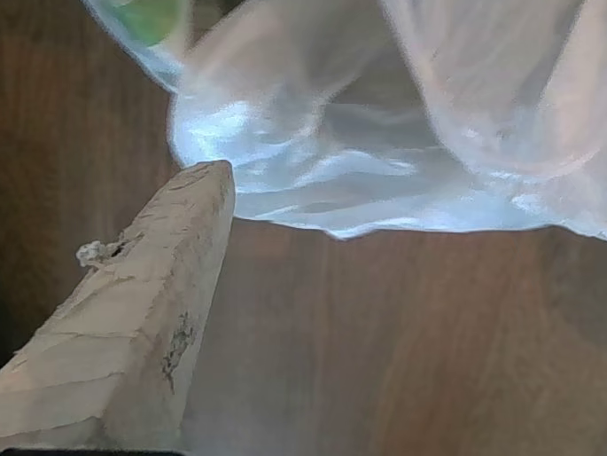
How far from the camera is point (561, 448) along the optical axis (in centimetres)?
55.8

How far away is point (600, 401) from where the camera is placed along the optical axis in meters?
0.525

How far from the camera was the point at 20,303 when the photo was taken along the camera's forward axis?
611 millimetres

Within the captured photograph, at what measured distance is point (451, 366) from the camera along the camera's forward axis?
541 mm

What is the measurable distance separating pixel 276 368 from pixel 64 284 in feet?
0.716

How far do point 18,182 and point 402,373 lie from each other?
39.3 centimetres

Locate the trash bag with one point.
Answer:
(485, 68)

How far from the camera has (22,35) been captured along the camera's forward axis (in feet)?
1.611

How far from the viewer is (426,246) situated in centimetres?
49.1

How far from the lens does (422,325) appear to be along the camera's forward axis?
1.728ft

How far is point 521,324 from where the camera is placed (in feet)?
1.661

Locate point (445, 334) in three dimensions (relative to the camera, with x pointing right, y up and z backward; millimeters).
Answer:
(133, -100, -526)

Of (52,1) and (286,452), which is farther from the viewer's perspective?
(286,452)

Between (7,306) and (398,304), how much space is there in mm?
384

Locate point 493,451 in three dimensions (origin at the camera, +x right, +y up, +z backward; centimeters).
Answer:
(19.8, -23.4, -57.8)

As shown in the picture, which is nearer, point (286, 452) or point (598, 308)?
point (598, 308)

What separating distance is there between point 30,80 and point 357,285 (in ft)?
1.056
